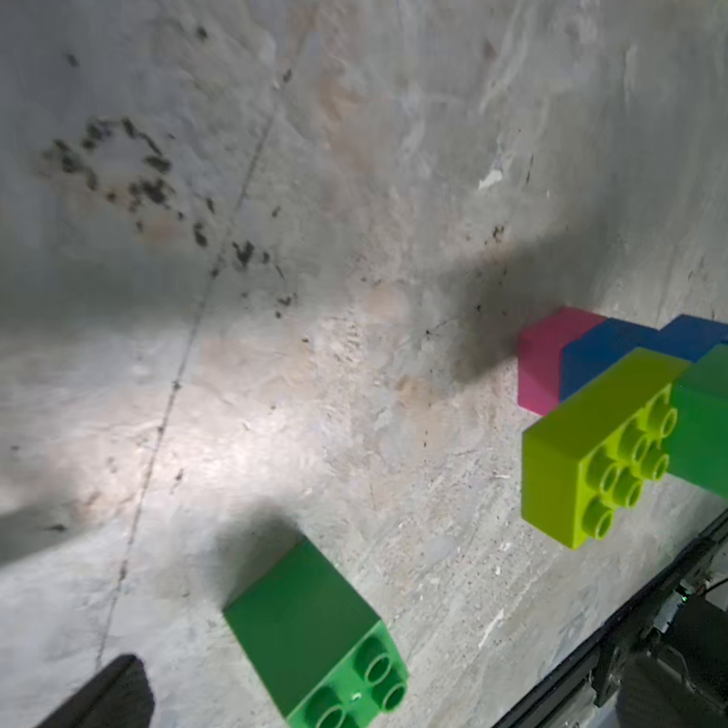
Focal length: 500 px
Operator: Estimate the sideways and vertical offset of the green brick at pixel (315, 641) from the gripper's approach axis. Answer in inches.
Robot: 0.7 in to the left / 1.1 in down
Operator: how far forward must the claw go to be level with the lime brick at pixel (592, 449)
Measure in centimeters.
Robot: about 4.8 cm
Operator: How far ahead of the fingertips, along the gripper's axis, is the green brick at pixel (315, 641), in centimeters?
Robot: about 2.7 cm
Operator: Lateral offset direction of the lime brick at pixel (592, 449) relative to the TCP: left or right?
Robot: right
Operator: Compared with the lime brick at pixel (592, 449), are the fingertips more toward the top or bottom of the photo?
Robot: bottom
